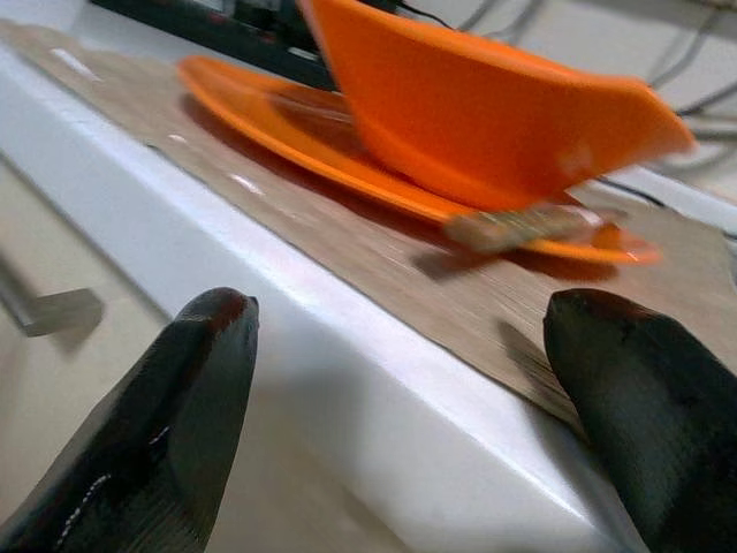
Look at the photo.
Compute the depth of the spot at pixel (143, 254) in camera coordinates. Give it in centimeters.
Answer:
Approximately 14.4 centimeters.
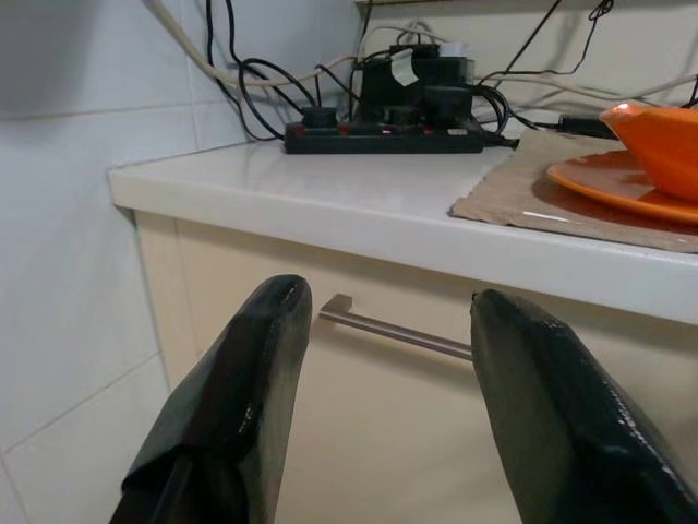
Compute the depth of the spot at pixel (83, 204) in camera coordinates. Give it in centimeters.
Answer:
Approximately 42.2 centimeters.
